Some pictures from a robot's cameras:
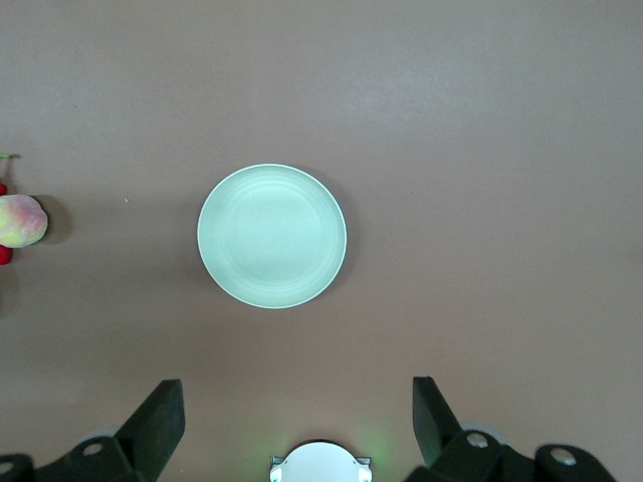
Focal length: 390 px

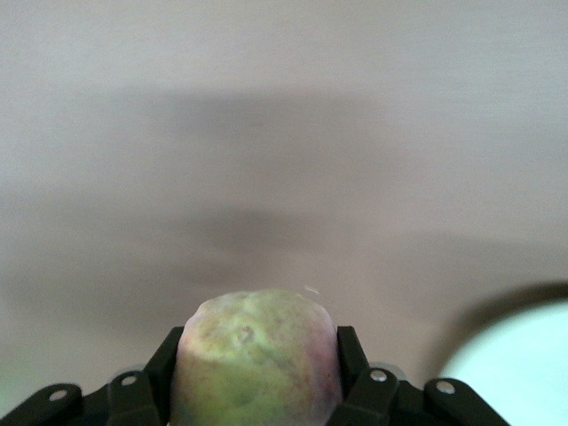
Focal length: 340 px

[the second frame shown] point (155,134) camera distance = 0.294m
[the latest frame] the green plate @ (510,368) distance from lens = 0.278m
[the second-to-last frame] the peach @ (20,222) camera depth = 0.553m
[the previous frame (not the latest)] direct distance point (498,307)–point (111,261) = 0.640m
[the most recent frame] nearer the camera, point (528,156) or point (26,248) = point (528,156)
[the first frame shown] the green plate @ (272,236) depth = 0.605m
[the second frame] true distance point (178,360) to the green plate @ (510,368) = 0.279m
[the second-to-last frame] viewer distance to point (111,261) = 0.632m
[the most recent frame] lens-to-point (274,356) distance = 0.115m
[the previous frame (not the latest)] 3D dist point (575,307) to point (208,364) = 0.624m
